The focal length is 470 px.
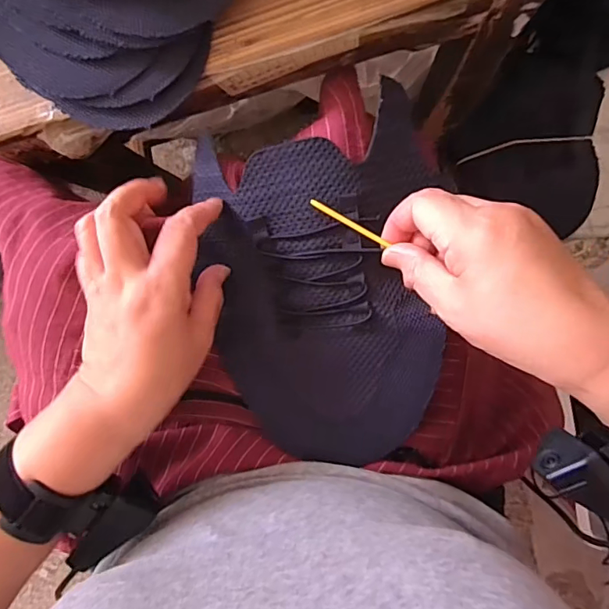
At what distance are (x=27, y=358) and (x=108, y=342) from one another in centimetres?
10.8

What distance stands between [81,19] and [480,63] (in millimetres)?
336

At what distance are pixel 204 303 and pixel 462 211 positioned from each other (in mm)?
170

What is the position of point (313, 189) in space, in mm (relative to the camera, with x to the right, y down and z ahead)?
(5, -74, 308)

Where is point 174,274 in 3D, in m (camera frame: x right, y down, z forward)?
(-0.079, -0.018, 0.281)

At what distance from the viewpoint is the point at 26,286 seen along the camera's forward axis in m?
0.33

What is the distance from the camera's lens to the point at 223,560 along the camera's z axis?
0.771ft

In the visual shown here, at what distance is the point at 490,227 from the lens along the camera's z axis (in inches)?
9.68

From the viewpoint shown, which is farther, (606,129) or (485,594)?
(606,129)

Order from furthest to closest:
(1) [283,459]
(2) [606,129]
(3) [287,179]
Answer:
(2) [606,129], (1) [283,459], (3) [287,179]

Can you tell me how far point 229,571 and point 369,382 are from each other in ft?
0.52

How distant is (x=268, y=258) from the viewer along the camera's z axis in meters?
0.33

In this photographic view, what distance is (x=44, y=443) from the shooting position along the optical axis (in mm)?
272

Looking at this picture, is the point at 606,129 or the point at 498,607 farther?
the point at 606,129

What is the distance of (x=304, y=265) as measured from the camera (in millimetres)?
322

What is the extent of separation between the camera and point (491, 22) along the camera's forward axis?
0.37m

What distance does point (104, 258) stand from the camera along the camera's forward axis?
28.3cm

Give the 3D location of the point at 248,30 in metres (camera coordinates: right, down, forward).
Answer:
(-0.039, -0.186, 0.322)

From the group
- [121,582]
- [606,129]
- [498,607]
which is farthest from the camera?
[606,129]

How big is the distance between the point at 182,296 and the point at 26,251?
139 mm

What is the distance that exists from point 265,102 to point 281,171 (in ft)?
0.95

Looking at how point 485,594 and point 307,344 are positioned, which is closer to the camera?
point 485,594

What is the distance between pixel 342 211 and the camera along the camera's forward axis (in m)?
0.31
